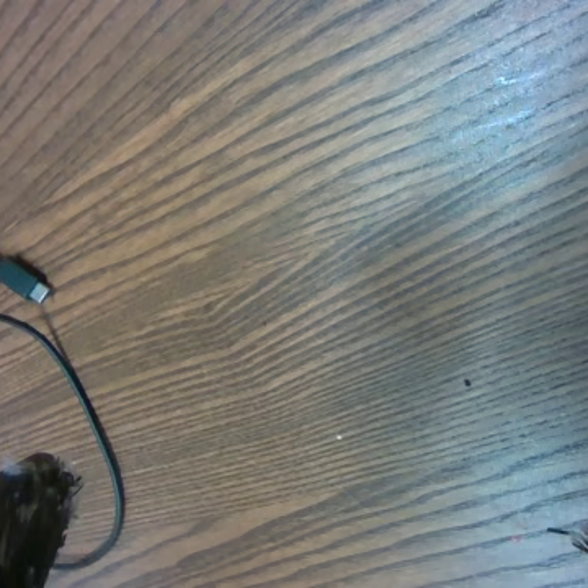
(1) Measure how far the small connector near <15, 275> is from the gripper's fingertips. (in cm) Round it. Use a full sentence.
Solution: Measured at the fingertips, my distance to the small connector near <15, 275> is 22 cm.
